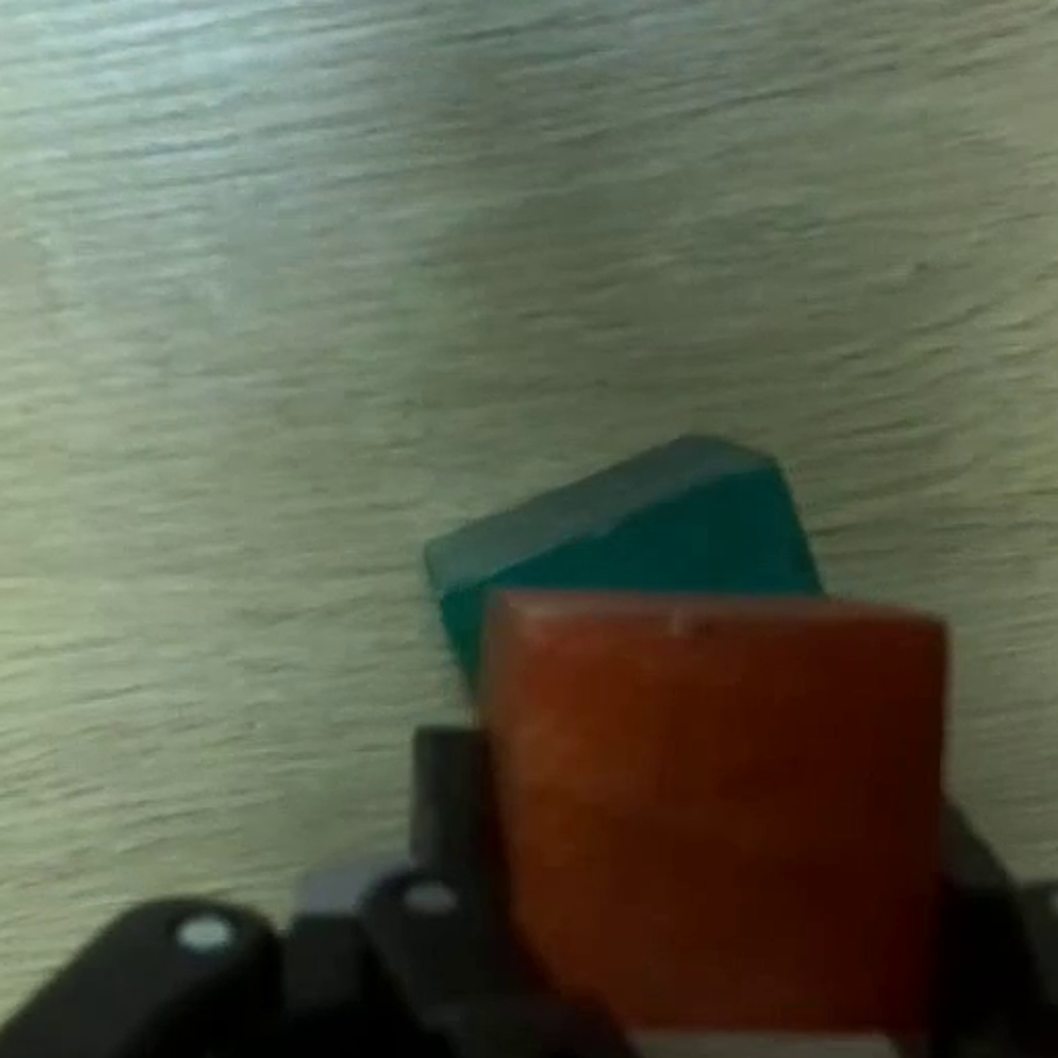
How wide should I open the fingers to get around the orange block in centimetres?
Answer: 4.0 centimeters
Say the depth of the orange block. I need it in centimetres.
Answer: 13.7 centimeters
